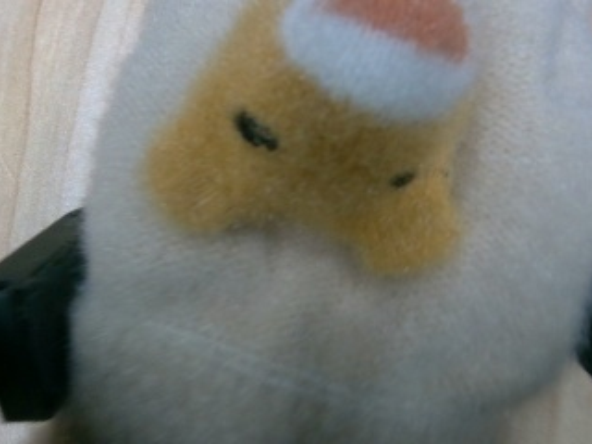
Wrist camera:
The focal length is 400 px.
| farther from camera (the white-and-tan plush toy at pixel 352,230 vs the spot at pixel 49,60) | The spot at pixel 49,60 |
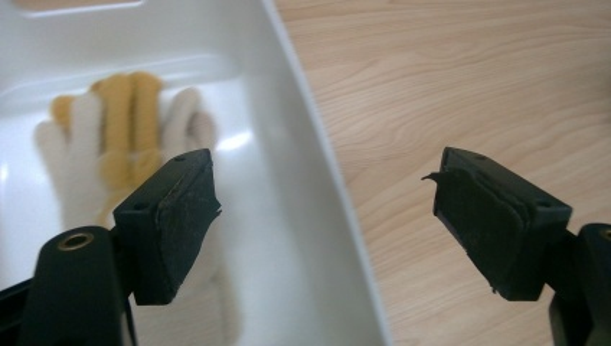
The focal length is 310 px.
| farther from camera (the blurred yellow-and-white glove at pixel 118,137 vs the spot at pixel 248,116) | The spot at pixel 248,116 |
